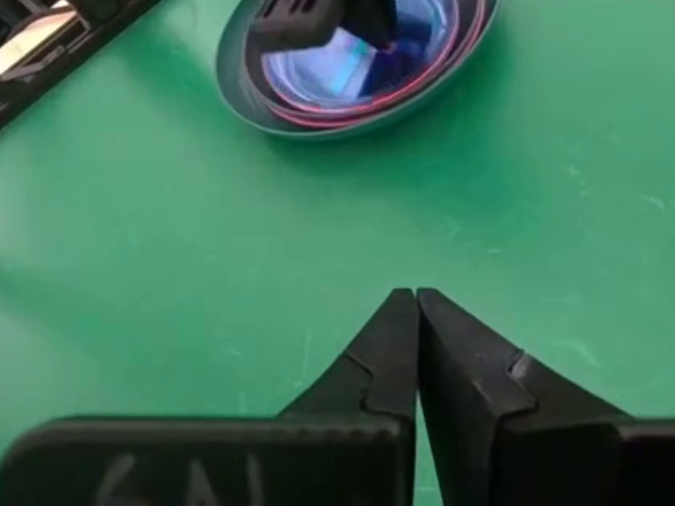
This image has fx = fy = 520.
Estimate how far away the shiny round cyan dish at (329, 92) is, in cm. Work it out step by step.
Physical size ≈ 23.2 cm
Opposite edges: (218, 72), (495, 7)
Apparent size = sqrt((495 - 218)^2 + (72 - 7)^2) = 285 px
Depth = focal length * physical size / apparent size = 520 * 23.2 / 285 = 42.3 cm
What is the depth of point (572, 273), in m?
0.30
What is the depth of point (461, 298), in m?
0.32
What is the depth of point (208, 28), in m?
0.56
